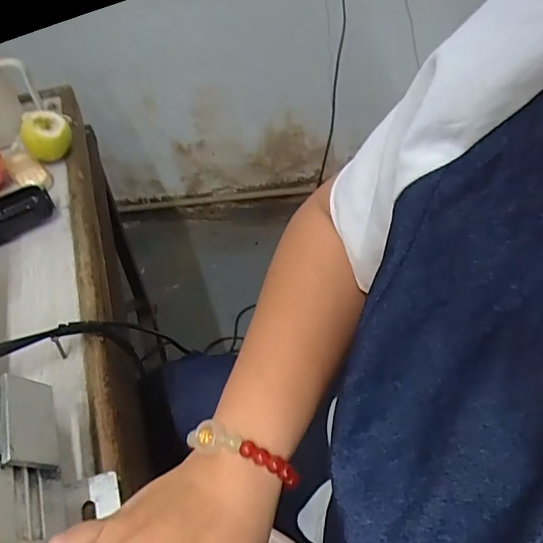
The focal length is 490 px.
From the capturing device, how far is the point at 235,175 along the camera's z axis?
1.415 meters

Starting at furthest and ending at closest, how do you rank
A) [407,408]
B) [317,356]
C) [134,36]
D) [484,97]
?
[134,36], [317,356], [407,408], [484,97]

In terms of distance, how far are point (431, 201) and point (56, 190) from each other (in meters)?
0.499

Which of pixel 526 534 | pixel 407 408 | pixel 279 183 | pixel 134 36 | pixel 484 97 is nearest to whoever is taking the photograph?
pixel 526 534

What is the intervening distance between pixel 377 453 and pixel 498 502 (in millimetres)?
60

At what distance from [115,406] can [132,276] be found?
638 millimetres

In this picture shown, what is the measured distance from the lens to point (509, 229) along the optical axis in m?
0.199

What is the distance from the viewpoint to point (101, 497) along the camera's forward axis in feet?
1.111

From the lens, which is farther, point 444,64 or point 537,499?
point 444,64

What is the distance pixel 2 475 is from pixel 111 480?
0.080m

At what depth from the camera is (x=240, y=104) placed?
1.218 m

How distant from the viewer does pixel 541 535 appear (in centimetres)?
16.4

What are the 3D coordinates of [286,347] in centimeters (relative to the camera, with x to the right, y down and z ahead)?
(1.0, 5.1, 32.9)

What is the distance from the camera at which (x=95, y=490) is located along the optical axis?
34.0 cm

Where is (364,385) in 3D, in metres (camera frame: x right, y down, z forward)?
(0.044, 0.054, 0.233)

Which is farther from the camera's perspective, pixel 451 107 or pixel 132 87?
pixel 132 87

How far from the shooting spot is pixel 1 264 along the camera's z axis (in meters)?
0.522

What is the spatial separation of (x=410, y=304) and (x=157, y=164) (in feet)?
4.157

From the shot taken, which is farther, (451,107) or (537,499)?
(451,107)

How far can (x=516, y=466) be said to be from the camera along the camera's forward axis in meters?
0.183

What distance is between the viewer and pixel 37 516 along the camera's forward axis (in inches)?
11.25

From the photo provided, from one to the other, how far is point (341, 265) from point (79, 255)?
29.8cm

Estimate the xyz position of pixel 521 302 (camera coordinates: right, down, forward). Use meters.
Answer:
(0.097, 0.012, 0.191)
